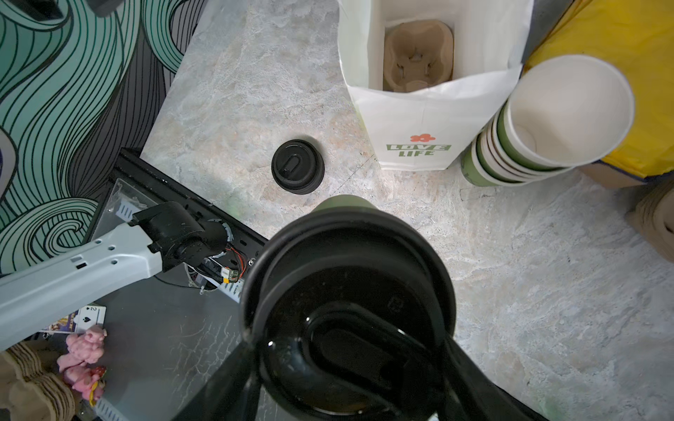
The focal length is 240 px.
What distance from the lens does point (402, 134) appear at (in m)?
0.241

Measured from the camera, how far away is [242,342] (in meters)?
0.084

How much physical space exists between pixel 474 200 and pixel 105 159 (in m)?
0.739

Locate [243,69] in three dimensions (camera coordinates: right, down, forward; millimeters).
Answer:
(-202, -261, 477)

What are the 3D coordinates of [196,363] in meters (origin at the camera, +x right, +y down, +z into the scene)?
(-0.288, 0.283, 0.462)

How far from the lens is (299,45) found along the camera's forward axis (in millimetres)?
460

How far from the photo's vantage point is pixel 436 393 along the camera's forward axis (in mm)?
81

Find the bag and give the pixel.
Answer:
(411, 119)

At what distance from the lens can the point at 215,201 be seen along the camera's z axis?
1.559 ft

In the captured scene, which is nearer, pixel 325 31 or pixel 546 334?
pixel 546 334

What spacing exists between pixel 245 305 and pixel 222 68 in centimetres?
54.0

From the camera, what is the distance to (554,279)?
364 mm

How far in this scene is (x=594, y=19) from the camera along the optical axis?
0.331m

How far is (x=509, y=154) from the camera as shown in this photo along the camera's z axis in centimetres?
22.7

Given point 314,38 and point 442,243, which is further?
point 314,38

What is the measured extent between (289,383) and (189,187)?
509 millimetres

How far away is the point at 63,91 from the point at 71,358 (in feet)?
1.589
